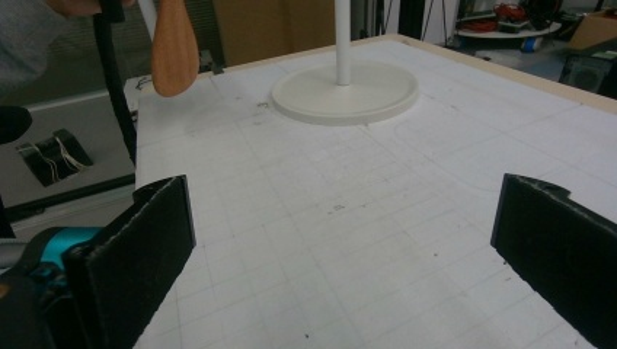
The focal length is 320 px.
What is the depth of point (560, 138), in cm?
32.0
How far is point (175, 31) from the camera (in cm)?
34.9
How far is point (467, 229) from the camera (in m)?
0.235
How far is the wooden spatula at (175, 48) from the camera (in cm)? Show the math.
True size ≈ 4.8 cm
Endpoints: (153, 48), (197, 48)
Size in pixels = 197 − 153 = 44 px
Depth = focal length × true size / size in pixels = 320 × 4.8 / 44 = 34.9 cm
